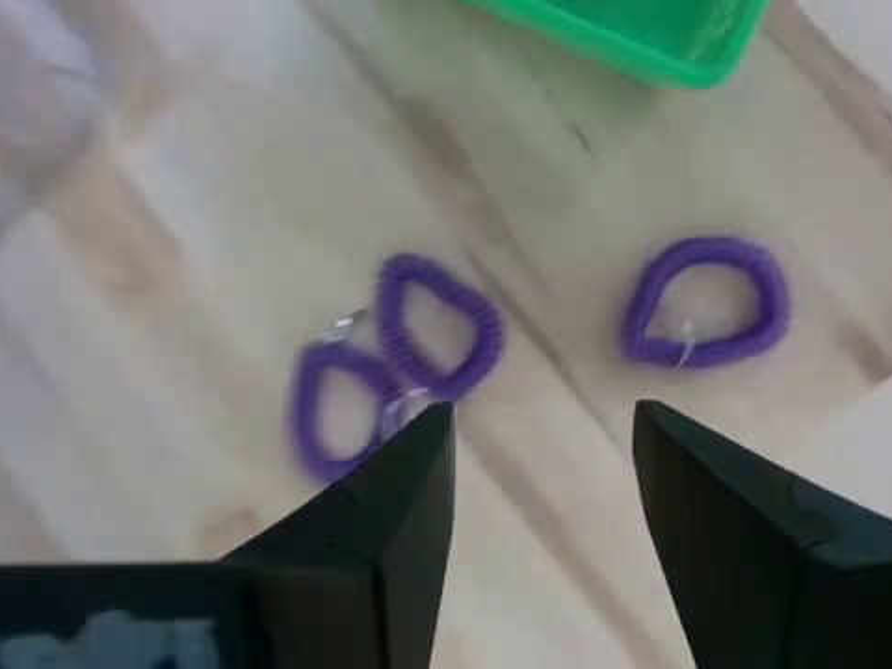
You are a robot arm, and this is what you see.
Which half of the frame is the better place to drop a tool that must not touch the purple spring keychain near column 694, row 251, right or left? left
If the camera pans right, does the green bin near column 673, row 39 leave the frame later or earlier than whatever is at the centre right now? later
